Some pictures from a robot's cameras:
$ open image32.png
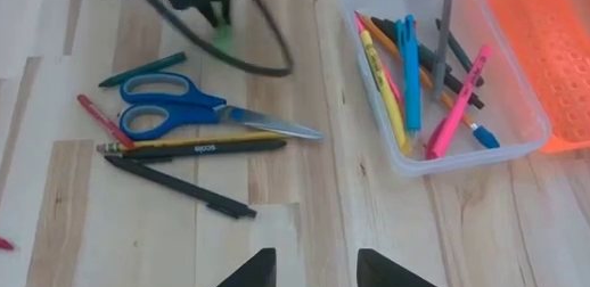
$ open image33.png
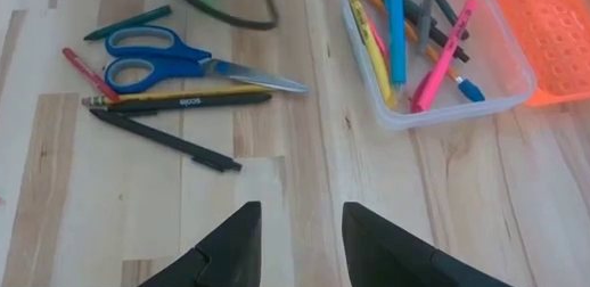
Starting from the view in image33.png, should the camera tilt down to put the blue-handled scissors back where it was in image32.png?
No
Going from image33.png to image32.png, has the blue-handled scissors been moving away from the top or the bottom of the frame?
The top
